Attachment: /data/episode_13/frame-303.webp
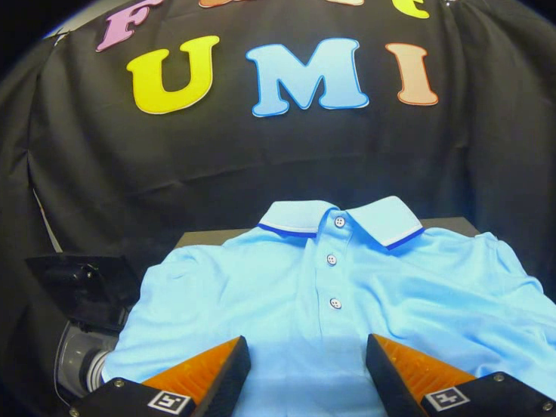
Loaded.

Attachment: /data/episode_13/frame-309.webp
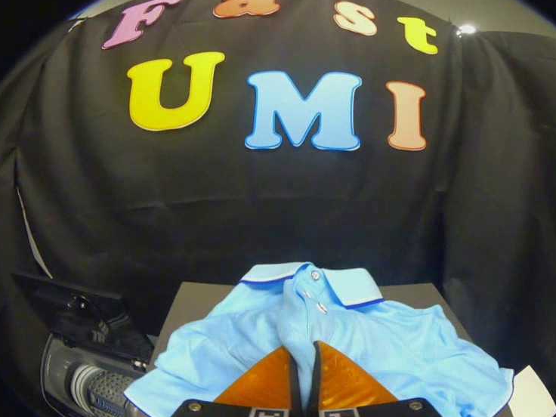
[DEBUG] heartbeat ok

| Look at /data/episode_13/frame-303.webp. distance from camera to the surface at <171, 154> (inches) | 28.6 |
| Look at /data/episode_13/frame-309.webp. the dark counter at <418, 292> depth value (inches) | 11.7 |
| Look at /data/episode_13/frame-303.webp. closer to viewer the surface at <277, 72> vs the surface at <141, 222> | surface at <277, 72> |
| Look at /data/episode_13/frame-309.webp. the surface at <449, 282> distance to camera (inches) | 30.5 |
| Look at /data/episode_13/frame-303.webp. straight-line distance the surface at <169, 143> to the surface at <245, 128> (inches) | 9.6 |
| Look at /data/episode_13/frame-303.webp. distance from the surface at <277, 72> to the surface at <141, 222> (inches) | 28.0 |
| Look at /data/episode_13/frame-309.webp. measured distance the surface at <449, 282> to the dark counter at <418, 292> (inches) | 27.6 |
